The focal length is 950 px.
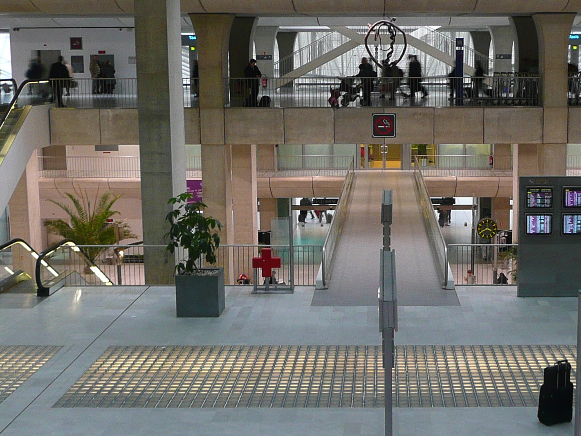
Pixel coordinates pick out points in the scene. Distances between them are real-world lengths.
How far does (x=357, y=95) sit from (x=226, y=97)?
418cm

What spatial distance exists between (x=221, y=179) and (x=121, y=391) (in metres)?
17.8

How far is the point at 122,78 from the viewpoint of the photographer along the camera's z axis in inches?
1212

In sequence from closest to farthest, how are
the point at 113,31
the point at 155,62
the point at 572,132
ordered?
the point at 155,62, the point at 572,132, the point at 113,31

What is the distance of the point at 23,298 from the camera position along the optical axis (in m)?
18.1

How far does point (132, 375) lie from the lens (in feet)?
44.1

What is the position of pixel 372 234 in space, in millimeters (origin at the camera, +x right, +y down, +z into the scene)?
(2055, 403, 23553)

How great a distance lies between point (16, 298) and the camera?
18125 mm

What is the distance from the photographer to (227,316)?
16.5 meters

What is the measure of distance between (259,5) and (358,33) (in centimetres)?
924

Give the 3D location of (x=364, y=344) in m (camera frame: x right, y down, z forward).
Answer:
(1.14, 1.94, 14.48)

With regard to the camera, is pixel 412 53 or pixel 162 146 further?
pixel 412 53

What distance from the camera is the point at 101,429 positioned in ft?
37.7

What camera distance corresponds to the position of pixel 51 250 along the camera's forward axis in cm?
1888

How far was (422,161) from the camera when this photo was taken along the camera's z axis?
43.2 meters

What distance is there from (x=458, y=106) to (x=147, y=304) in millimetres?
14488

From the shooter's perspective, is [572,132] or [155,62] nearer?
[155,62]

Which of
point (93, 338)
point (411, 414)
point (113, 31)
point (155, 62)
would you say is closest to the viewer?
point (411, 414)

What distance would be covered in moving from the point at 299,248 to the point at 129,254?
1723 cm

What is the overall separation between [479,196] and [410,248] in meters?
21.1

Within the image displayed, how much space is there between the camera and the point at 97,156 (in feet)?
135

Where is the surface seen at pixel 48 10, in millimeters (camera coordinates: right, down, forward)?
(-6647, -5759, 27102)

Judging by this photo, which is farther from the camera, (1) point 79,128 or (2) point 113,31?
(2) point 113,31
